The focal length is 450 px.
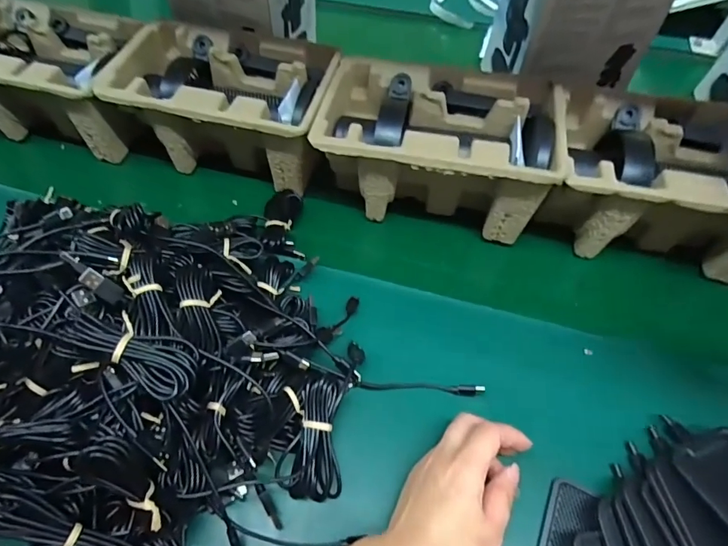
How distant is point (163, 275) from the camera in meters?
0.34

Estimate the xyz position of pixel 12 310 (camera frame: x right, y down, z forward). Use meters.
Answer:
(-0.274, 0.029, 0.329)

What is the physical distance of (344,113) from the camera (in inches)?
19.17

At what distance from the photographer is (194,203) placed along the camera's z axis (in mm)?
509

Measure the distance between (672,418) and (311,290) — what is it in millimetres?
327

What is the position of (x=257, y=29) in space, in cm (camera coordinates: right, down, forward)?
(-12.9, -29.2, 53.2)

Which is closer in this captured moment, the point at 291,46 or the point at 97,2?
the point at 291,46

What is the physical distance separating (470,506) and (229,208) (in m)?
0.38

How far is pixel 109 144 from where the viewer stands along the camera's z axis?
50.2 cm

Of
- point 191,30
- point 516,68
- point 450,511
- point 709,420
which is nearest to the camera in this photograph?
point 450,511

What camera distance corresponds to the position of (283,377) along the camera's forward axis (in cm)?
37.0

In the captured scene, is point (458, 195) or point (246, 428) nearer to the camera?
point (246, 428)

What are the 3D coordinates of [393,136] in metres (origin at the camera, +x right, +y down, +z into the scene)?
(0.027, -0.130, 0.429)

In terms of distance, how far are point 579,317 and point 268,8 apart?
1.612ft

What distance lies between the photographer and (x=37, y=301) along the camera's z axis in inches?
12.80

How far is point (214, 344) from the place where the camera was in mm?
325

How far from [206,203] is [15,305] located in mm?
228

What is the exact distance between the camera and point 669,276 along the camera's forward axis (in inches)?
19.76

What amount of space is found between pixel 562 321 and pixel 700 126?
228mm

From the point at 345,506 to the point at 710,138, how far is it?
47.7 cm

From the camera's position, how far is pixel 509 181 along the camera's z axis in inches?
15.97

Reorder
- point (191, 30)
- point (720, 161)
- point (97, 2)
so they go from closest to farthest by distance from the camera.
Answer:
point (720, 161)
point (191, 30)
point (97, 2)

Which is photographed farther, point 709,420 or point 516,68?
point 516,68
